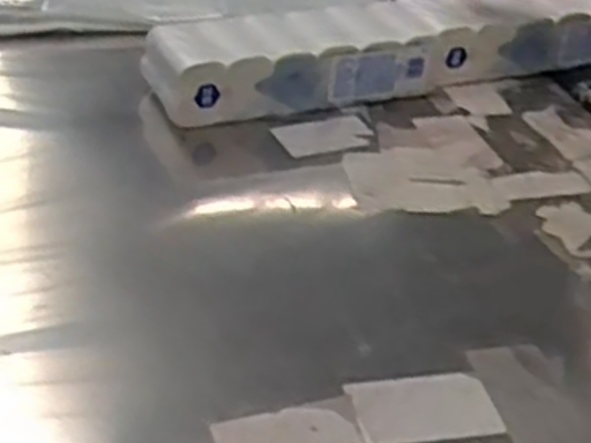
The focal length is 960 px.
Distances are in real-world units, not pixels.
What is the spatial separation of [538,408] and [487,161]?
41.2cm

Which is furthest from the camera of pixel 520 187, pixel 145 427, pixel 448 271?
pixel 520 187

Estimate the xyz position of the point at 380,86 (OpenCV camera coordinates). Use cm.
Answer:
(11.0, -17.5, 125.6)

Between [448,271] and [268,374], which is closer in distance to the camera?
[268,374]

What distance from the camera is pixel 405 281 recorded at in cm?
93.0

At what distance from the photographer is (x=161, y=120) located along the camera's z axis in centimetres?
119.8

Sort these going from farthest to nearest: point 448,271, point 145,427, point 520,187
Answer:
point 520,187 > point 448,271 > point 145,427

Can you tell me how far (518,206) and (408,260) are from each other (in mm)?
239

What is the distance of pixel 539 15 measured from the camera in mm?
1331

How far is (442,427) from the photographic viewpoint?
2.741 feet

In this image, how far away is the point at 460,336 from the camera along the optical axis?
93.4 cm

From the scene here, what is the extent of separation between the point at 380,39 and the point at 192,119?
0.270 m

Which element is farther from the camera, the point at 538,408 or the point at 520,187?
the point at 520,187

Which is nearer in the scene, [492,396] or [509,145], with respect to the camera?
[492,396]

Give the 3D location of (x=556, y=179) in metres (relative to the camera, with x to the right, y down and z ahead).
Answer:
(0.309, -0.050, 1.171)

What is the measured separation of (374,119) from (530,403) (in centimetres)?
49.3

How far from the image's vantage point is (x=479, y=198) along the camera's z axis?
1124 millimetres

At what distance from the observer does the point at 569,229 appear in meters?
1.091

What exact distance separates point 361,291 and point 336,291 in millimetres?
25

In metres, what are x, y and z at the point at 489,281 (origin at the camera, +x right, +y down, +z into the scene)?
(0.193, 0.060, 0.978)

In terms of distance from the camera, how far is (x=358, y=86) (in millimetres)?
1246

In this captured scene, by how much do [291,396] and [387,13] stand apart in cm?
63.3

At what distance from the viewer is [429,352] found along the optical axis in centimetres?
91.5
